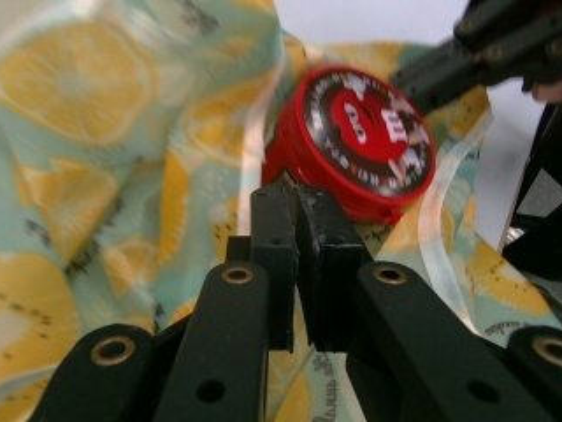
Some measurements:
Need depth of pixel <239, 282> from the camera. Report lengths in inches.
2.8 inches.
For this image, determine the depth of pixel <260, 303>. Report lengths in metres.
0.066 metres.
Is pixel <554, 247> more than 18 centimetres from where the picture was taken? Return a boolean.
True
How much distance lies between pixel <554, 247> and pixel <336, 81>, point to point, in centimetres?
38.9 centimetres.
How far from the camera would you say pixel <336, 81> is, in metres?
0.152 metres.
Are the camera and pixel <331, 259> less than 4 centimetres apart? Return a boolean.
False
